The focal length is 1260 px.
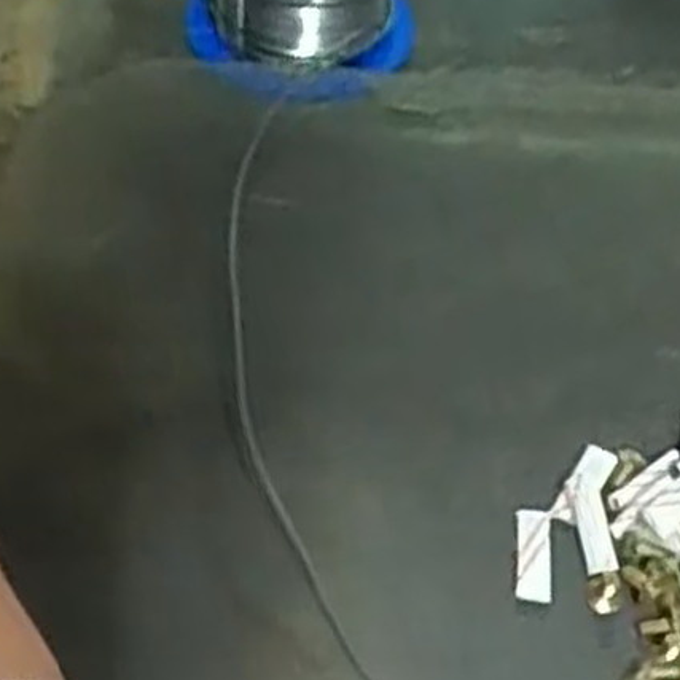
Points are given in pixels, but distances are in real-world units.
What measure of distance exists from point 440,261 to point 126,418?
0.089 meters

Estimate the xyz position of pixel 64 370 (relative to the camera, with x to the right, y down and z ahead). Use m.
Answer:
(-0.063, 0.007, 0.291)

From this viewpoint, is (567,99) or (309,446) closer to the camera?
(309,446)

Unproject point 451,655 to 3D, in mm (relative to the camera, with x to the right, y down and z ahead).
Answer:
(22, 63, 251)

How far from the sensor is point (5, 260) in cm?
31.1

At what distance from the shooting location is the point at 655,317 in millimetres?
312

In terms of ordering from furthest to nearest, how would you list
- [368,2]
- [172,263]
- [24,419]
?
1. [368,2]
2. [172,263]
3. [24,419]

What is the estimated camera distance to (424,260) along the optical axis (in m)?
0.318

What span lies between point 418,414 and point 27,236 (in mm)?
108

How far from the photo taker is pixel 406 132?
34.2 centimetres

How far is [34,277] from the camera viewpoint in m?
0.308

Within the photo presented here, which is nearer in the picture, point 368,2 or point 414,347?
point 414,347

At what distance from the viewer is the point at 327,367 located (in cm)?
29.8

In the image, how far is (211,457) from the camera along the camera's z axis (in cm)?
27.4

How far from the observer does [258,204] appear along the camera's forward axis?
0.326 meters

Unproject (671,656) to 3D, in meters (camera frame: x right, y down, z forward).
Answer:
(0.067, 0.064, 0.250)

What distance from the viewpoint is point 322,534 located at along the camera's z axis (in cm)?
26.7

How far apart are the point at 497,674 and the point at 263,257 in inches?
4.83

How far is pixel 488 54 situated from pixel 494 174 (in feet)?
0.166

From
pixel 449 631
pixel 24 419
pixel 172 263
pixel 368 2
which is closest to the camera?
pixel 449 631

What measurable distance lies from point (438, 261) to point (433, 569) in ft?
0.285

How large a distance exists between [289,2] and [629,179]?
10.3 cm
